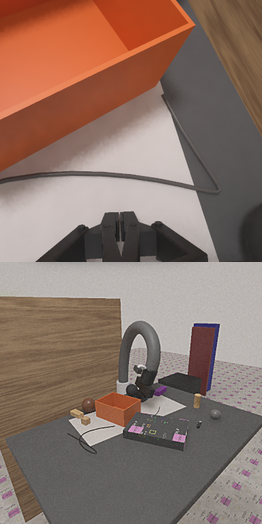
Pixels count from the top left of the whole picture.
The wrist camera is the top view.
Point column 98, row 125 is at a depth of 18.5cm.
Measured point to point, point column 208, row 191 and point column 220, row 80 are 10.7cm apart.
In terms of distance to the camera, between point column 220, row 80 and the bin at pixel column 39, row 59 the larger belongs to point column 220, row 80.
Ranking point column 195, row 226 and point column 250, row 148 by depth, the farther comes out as point column 250, row 148.
